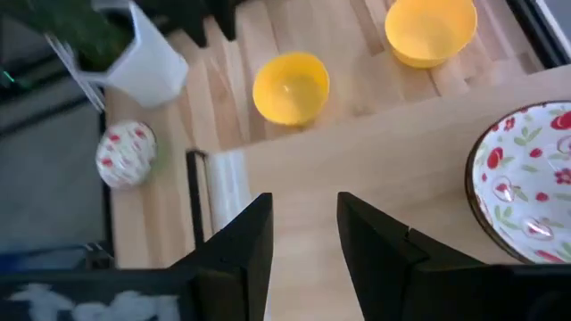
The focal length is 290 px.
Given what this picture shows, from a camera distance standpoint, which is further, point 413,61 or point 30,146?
point 30,146

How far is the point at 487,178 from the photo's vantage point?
0.207m

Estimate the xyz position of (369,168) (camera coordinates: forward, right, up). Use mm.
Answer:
(286, 84, -9)

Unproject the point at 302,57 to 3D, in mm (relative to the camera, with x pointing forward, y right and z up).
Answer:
(446, 27, 156)

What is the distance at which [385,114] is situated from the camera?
0.293 m

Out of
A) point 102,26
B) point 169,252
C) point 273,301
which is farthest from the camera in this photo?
point 169,252

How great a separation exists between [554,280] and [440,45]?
481 millimetres

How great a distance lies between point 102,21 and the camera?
40.9 centimetres

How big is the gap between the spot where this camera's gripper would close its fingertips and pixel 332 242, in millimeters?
186

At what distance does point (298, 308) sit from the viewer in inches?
10.85

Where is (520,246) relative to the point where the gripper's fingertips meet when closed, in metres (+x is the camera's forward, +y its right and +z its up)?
(0.075, 0.141, -0.038)

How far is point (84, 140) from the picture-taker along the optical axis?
0.593m

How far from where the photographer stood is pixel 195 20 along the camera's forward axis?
24.6cm

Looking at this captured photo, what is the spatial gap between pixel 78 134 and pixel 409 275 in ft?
2.331

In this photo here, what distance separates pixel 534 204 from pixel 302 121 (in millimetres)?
294

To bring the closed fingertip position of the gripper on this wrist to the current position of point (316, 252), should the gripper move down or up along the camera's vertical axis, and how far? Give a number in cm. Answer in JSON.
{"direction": "down", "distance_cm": 7.2}

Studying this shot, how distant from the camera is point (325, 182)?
29.5 centimetres

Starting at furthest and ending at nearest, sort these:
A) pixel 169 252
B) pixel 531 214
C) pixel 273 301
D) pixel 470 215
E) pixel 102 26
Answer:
pixel 169 252 > pixel 102 26 > pixel 273 301 > pixel 470 215 > pixel 531 214

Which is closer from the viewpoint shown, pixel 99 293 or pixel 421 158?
pixel 99 293

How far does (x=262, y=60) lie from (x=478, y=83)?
34.1cm

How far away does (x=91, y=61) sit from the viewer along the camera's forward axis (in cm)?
43.7

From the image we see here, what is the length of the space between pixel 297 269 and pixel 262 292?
8.34 inches

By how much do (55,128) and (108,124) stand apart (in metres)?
0.145

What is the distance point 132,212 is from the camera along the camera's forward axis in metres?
0.519

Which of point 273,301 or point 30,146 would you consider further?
point 30,146

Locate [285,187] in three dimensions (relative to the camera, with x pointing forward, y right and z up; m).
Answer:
(0.304, 0.002, -0.030)

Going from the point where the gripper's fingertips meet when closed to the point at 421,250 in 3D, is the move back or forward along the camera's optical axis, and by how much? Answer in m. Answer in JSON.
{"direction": "back", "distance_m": 0.043}
